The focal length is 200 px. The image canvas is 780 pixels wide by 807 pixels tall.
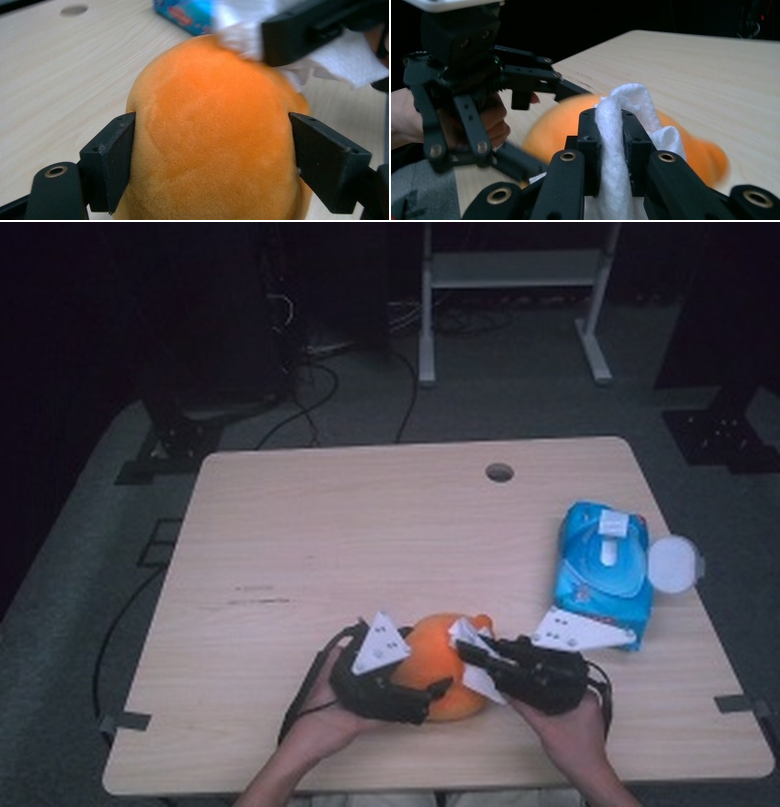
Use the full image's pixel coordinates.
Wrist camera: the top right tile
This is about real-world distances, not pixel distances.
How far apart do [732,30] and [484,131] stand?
171.8 centimetres

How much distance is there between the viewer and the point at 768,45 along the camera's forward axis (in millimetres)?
391

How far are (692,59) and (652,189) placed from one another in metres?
0.416

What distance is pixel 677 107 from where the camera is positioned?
0.954 ft

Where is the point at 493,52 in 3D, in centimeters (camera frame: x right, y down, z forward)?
(-8.0, -5.1, 17.4)

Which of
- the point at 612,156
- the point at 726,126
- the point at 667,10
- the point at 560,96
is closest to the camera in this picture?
the point at 612,156

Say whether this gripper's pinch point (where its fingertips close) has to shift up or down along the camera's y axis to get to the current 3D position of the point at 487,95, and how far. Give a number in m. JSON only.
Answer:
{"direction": "up", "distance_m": 0.021}

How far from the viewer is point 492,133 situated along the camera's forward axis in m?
0.184

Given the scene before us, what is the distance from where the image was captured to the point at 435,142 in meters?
0.112

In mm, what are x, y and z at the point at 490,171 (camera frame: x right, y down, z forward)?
(-125, 80, 262)

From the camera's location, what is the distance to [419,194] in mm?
1186

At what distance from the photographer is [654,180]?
6.3 centimetres

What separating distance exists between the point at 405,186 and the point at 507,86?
1.612m

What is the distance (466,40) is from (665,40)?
0.510m

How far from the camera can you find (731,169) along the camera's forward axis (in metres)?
0.195

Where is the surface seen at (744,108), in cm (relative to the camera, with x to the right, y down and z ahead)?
(21.1, -0.3, 26.0)

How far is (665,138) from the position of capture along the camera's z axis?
0.311ft

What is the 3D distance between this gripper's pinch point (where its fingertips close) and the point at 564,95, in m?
0.081

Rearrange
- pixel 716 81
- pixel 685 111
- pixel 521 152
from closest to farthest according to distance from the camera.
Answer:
1. pixel 521 152
2. pixel 685 111
3. pixel 716 81

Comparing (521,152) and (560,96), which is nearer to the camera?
(521,152)

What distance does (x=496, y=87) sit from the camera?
16.8 cm

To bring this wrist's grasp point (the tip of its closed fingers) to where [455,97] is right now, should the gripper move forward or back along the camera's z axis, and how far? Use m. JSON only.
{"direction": "forward", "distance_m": 0.026}

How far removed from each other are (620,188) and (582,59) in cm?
49.1

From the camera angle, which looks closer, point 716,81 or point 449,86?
point 449,86

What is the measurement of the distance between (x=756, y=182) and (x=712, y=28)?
61.33 inches

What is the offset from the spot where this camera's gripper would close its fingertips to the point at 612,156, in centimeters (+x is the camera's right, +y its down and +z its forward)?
(0.2, 1.0, -3.3)

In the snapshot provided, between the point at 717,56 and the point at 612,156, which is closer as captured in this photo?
the point at 612,156
